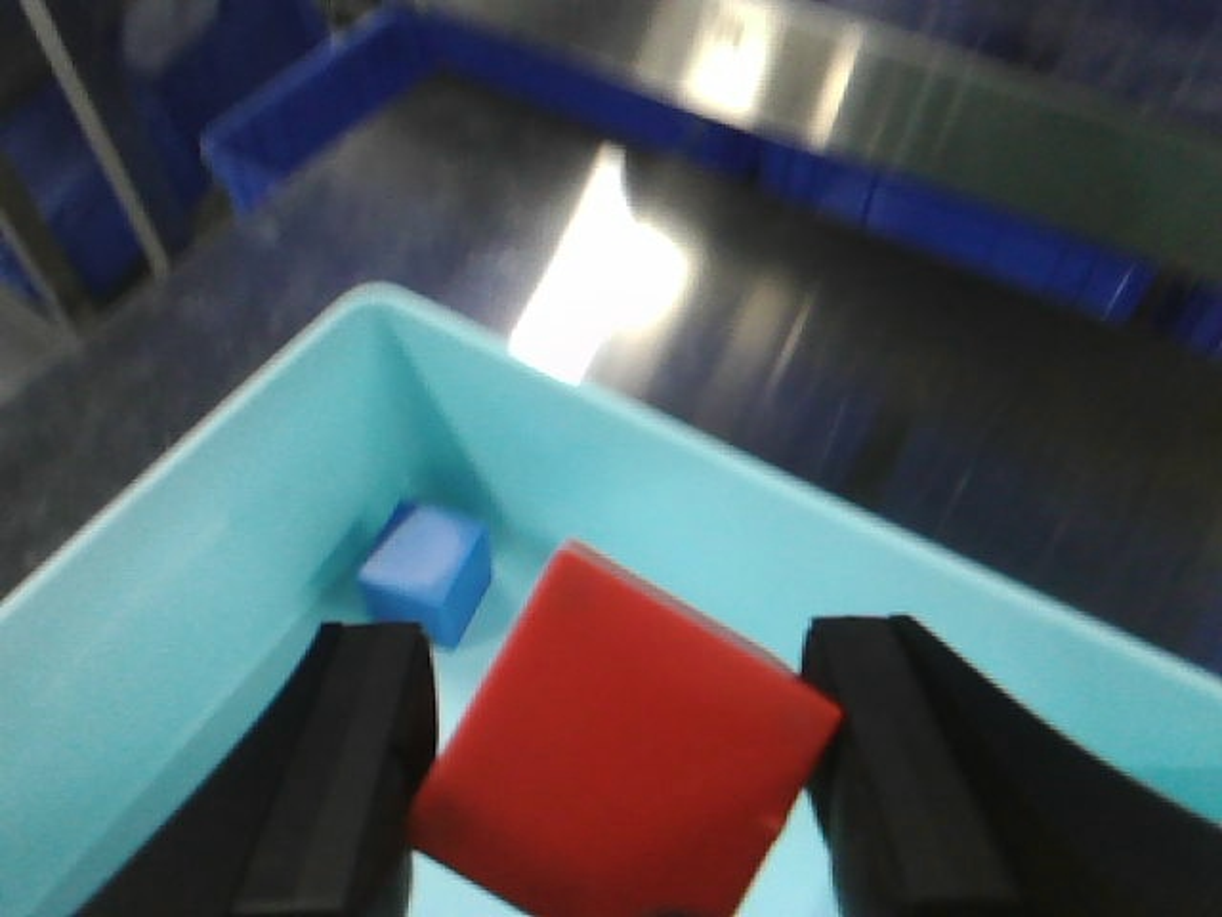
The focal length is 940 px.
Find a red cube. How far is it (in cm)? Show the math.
Pixel: (625, 765)
Edges: (481, 686), (766, 850)
Size in pixels = sqrt((766 - 481)^2 + (850 - 686)^2) = 329 px
True size: about 3.6 cm
Depth = focal length * true size / size in pixels = 940 * 3.6 / 329 = 10.3 cm
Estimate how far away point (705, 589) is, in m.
0.325
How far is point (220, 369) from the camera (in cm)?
43.4
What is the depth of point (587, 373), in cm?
43.6
